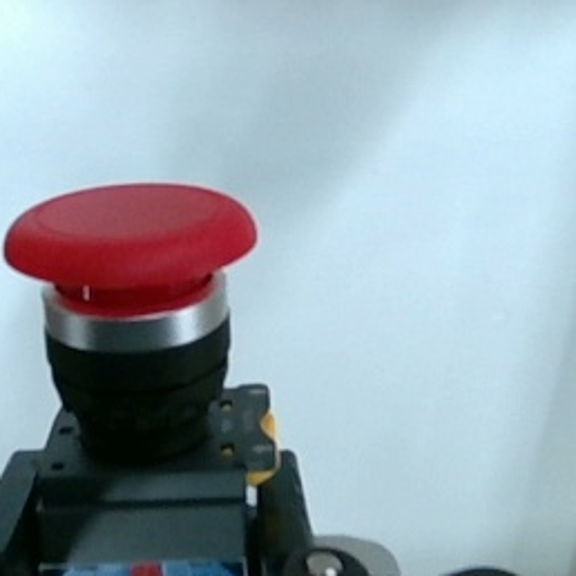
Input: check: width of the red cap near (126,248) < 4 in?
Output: yes
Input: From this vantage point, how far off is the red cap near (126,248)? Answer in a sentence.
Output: Looking through the camera, the red cap near (126,248) is about 12.7 cm away.
